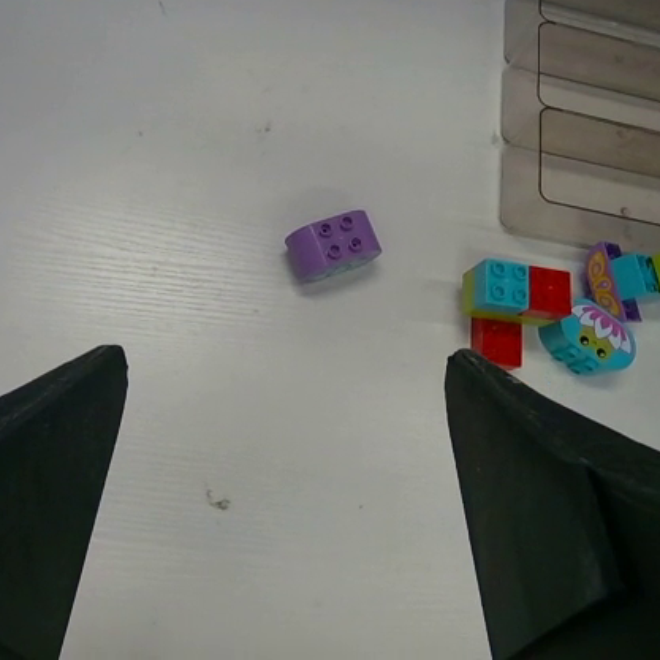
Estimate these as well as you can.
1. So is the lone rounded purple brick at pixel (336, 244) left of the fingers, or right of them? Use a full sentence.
Measured against the claw, the lone rounded purple brick at pixel (336, 244) lies right.
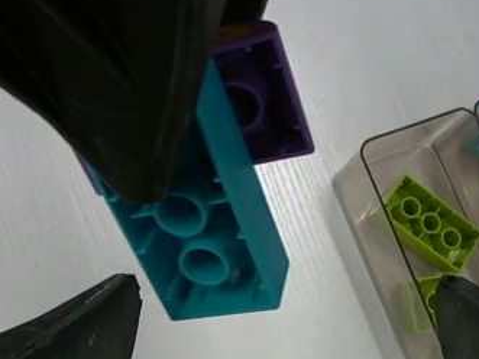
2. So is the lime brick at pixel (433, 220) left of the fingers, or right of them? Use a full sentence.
Measured against the claw, the lime brick at pixel (433, 220) lies right.
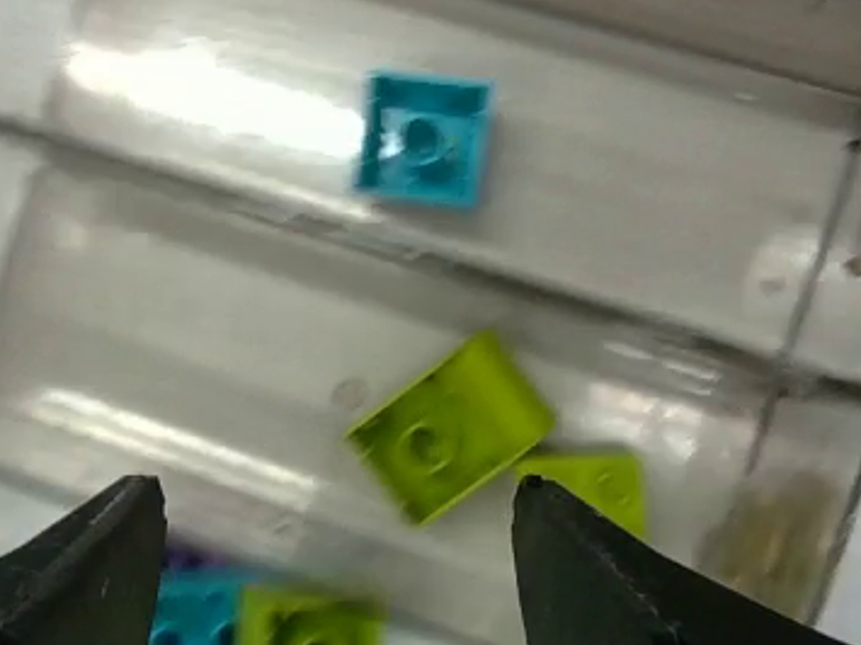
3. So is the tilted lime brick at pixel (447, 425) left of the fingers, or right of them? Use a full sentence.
Measured against the claw, the tilted lime brick at pixel (447, 425) lies right.
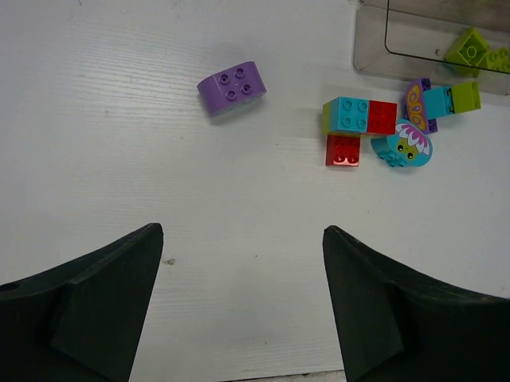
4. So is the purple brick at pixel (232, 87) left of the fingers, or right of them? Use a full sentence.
Measured against the claw, the purple brick at pixel (232, 87) lies left.
